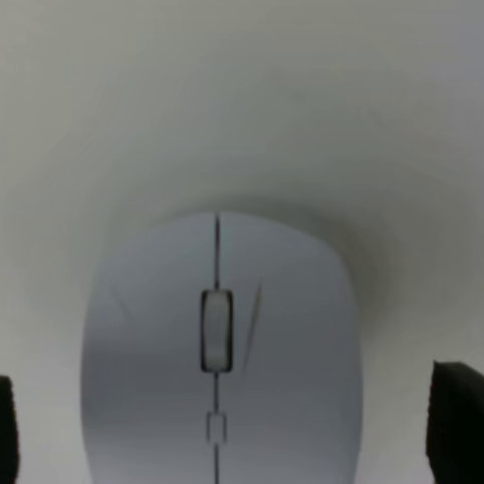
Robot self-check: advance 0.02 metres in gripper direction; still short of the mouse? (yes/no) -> no
